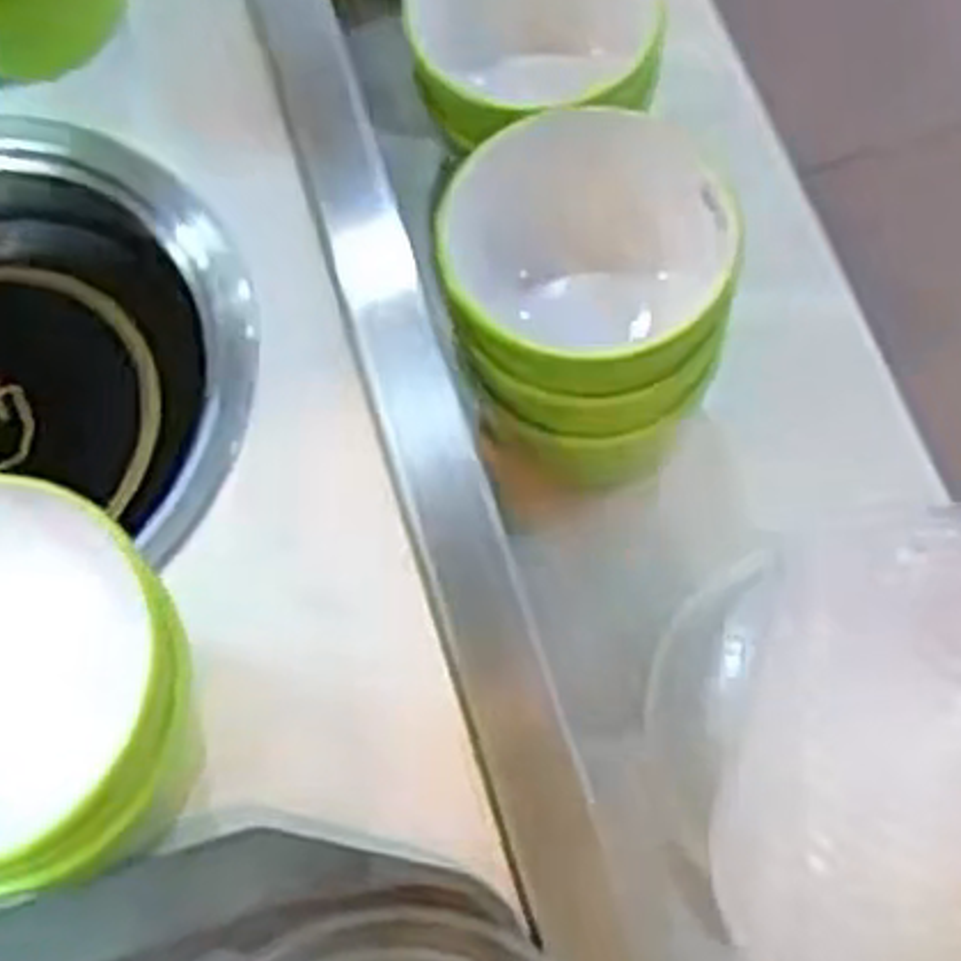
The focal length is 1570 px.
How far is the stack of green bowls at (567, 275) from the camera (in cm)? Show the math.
Opposite edges: (584, 108), (584, 487)
Real size: about 15.3 cm
Size in the image = 487 - 108 = 379 px
Depth = focal length * real size / size in the image = 1570 * 15.3 / 379 = 63.4 cm
